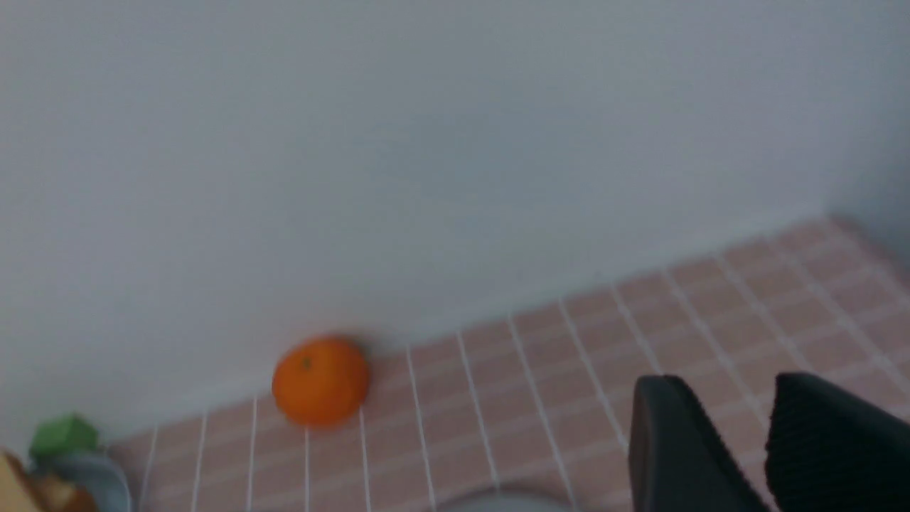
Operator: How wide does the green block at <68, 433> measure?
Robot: 0.034 m.
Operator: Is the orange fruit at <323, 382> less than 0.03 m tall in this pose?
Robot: No.
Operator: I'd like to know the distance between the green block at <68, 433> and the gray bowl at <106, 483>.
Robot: 0.062 m.
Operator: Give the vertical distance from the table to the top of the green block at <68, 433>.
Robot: 0.048 m.
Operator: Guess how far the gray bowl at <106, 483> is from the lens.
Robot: 0.554 m.
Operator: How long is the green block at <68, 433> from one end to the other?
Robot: 0.057 m.
